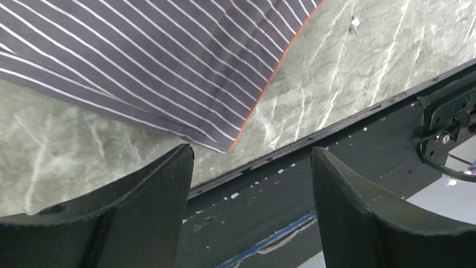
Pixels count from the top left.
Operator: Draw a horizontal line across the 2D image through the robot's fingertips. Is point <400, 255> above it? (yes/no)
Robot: No.
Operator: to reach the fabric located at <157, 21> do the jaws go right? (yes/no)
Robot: no
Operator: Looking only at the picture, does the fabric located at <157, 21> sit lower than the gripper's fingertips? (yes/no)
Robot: No.
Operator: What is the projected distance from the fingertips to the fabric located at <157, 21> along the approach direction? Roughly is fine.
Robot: Something like 2in.
